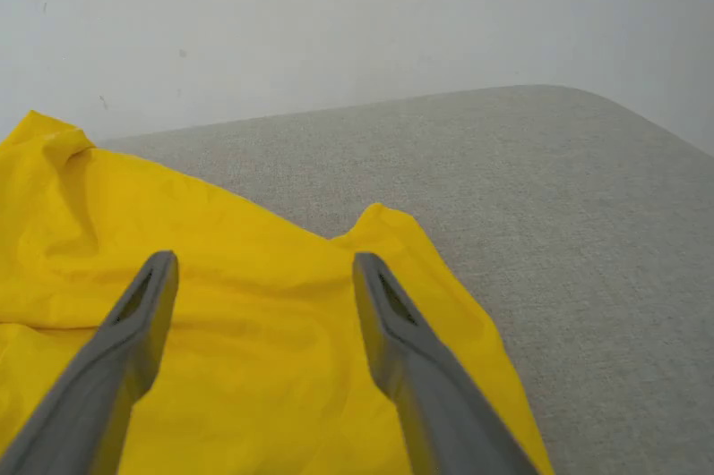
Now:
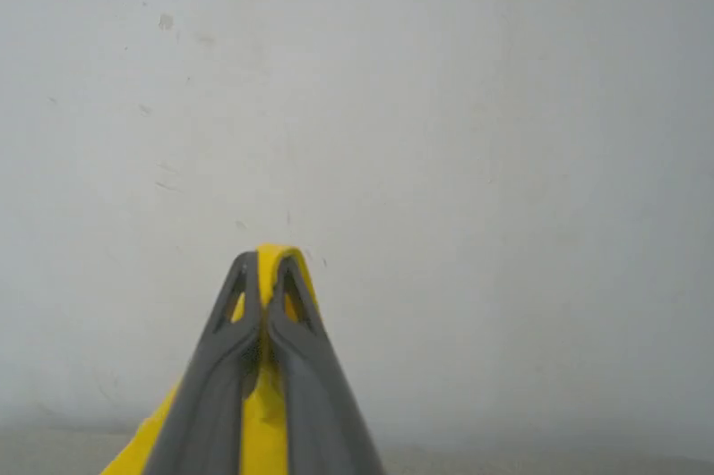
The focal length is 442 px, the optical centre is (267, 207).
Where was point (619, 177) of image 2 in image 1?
out of view
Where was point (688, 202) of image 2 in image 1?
out of view
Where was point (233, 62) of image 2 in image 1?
out of view
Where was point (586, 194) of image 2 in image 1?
out of view
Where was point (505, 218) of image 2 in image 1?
out of view
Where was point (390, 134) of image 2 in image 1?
out of view
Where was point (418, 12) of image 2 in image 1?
out of view
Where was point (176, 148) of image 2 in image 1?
out of view
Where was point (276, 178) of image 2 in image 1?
out of view
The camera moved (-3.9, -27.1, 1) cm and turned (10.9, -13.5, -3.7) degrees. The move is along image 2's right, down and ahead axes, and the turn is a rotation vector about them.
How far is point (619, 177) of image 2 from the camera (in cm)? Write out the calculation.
Match in image 1: out of view, so can't triangulate
Depth ~ 42.5 cm
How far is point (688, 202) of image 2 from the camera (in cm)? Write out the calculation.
Match in image 1: out of view, so can't triangulate
Depth ~ 41.5 cm
